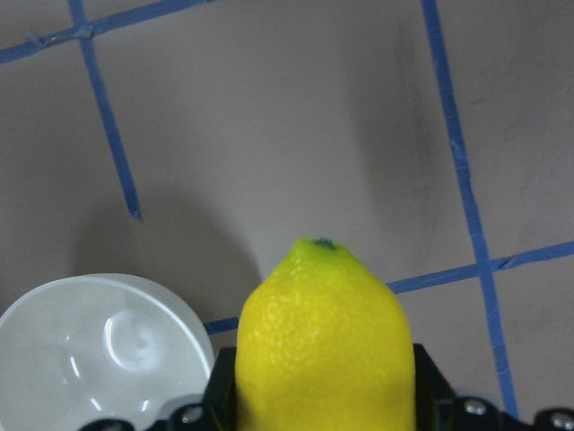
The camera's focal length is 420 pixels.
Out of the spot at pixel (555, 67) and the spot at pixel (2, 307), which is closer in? In the depth comparison of the spot at pixel (555, 67) and the spot at pixel (2, 307), the closer one is the spot at pixel (555, 67).
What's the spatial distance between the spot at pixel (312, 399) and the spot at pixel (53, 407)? The segment joining the spot at pixel (312, 399) and the spot at pixel (53, 407) has a length of 274mm.
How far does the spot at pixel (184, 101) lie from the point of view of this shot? The spot at pixel (184, 101) appears at a camera distance of 302mm.
